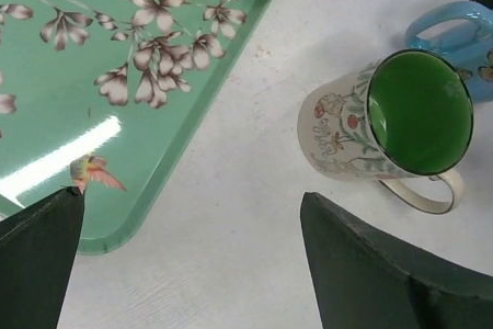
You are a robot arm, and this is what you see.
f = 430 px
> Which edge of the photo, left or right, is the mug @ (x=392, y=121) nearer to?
Right
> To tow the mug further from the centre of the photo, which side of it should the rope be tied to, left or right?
Right
